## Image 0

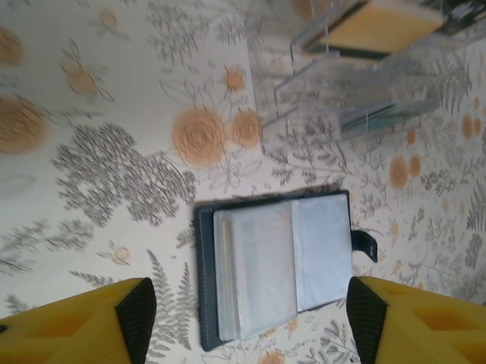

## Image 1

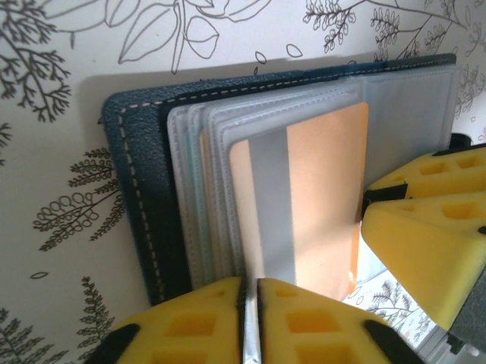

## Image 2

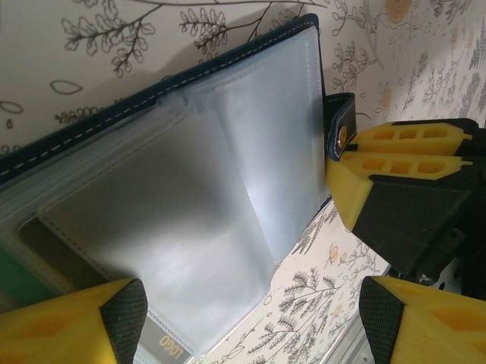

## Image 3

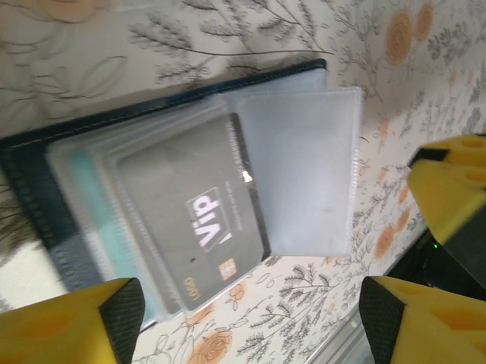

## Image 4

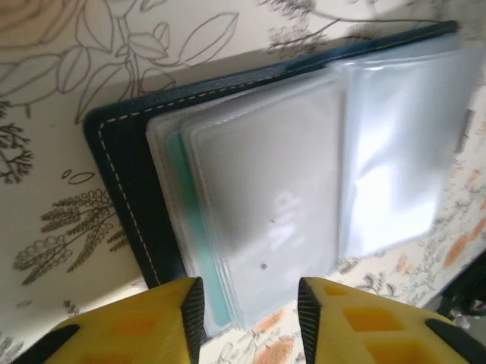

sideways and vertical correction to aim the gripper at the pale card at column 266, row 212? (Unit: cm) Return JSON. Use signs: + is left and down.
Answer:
{"left_cm": -0.5, "down_cm": -1.8}
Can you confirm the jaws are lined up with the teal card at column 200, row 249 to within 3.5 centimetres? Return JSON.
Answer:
{"result": true}
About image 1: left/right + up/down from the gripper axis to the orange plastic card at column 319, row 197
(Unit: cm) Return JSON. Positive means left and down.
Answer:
{"left_cm": -2.3, "down_cm": -2.4}
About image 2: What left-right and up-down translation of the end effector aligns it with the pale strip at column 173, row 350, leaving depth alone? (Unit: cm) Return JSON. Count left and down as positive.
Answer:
{"left_cm": 3.0, "down_cm": 3.9}
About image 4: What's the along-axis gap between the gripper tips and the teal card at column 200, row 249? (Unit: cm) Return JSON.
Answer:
{"result_cm": 0.5}
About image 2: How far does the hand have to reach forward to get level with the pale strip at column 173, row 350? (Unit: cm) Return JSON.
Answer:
{"result_cm": 0.6}
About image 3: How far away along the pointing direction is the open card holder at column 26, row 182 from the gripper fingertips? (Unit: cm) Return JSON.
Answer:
{"result_cm": 1.6}
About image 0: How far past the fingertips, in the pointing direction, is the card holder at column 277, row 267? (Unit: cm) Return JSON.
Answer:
{"result_cm": 11.2}
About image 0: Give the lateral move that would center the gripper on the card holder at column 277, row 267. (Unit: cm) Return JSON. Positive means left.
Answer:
{"left_cm": -2.3}
